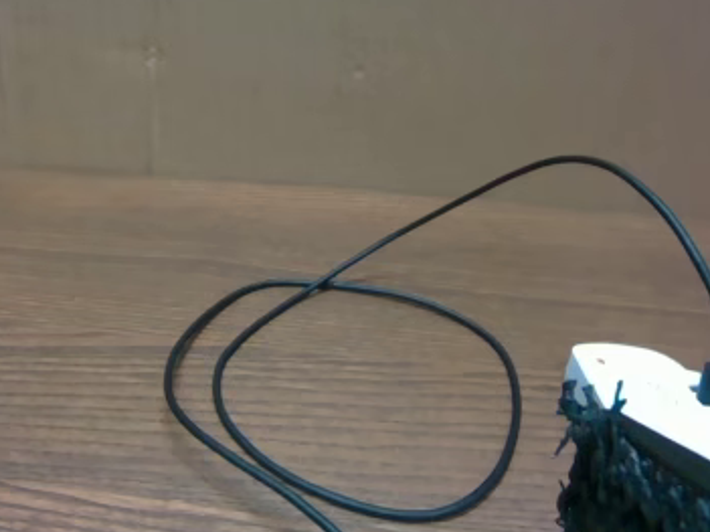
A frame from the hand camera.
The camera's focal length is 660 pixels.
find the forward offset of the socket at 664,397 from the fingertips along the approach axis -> 16 centimeters
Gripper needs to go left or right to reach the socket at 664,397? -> right
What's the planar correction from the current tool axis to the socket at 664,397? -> 18 centimeters to the right / 13 centimeters down
